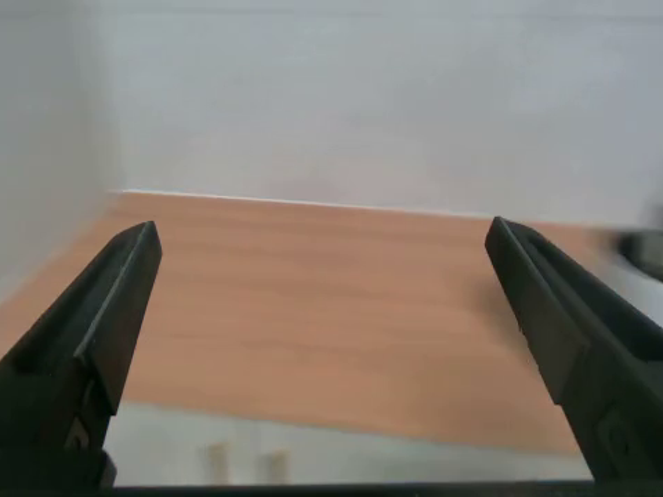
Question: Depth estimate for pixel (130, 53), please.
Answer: From the lens, pixel (130, 53) is about 911 millimetres away.

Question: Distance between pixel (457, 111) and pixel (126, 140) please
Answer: Straight-line distance, pixel (457, 111) to pixel (126, 140): 740 millimetres.

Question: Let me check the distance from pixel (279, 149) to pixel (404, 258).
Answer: The 3D distance between pixel (279, 149) and pixel (404, 258) comes to 372 millimetres.

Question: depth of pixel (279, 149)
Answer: Pixel (279, 149) sits 1003 millimetres from the camera.

